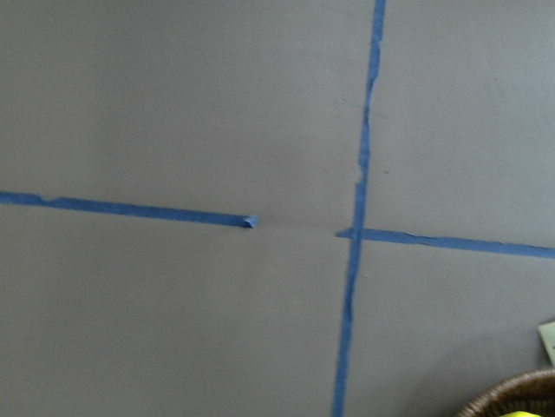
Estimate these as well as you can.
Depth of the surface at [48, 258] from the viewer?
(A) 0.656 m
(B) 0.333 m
B
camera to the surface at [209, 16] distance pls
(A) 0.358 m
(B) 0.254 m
A
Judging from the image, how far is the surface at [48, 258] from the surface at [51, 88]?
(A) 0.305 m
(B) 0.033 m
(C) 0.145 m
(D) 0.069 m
C
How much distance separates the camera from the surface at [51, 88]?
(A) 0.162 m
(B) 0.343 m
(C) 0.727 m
B
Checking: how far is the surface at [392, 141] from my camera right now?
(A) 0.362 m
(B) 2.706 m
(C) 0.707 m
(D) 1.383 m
A
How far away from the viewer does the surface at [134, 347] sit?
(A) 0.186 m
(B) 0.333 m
B
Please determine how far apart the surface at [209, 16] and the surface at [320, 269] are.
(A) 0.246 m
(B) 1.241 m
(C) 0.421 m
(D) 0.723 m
A
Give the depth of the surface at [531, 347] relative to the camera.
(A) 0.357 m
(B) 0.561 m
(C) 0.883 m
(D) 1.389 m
A
